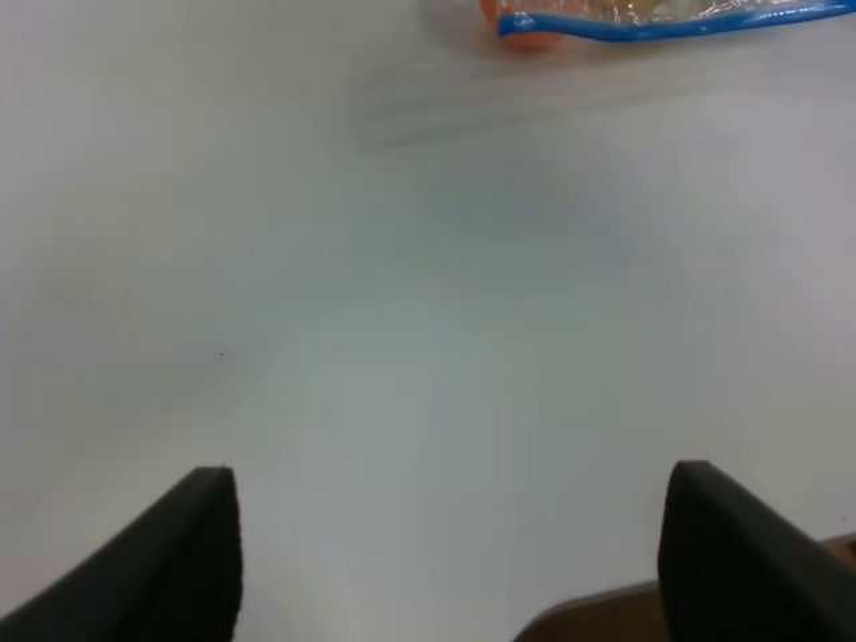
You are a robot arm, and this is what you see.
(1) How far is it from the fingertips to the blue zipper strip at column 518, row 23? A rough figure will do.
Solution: about 0.44 m
